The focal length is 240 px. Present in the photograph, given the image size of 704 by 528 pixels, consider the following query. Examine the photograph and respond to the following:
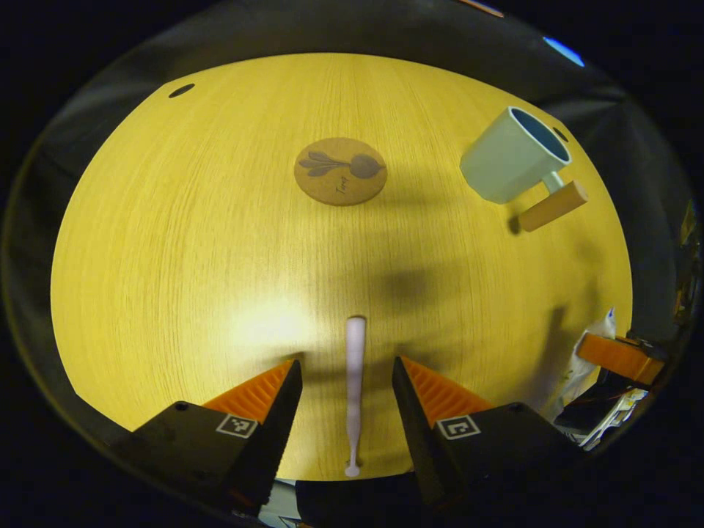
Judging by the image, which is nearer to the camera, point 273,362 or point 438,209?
point 273,362

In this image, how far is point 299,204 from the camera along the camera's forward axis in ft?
0.55

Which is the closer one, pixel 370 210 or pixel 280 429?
pixel 280 429

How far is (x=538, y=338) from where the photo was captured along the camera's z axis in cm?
17.3

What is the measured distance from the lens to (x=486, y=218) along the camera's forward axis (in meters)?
0.19

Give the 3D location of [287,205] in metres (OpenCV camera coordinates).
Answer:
(-0.048, -0.050, 0.166)

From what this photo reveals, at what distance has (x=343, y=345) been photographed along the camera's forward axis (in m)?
0.15

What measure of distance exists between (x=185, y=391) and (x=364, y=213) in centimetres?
22.2

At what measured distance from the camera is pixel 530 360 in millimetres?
168

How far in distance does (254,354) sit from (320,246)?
3.93 inches

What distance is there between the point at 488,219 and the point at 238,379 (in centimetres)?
25.7

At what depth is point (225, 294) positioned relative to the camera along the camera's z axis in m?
0.15

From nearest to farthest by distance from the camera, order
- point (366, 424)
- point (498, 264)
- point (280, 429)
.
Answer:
1. point (280, 429)
2. point (366, 424)
3. point (498, 264)

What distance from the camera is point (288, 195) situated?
167 millimetres

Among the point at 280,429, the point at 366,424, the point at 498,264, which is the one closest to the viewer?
the point at 280,429

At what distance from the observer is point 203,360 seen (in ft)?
0.45

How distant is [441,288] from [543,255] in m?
0.14

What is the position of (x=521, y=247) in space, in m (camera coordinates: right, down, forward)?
(0.167, -0.020, 0.187)

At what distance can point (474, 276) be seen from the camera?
174 millimetres

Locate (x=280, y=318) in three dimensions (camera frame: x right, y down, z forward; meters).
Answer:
(-0.049, 0.042, 0.151)

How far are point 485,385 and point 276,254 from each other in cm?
21.6

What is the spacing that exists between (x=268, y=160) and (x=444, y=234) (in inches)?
6.35
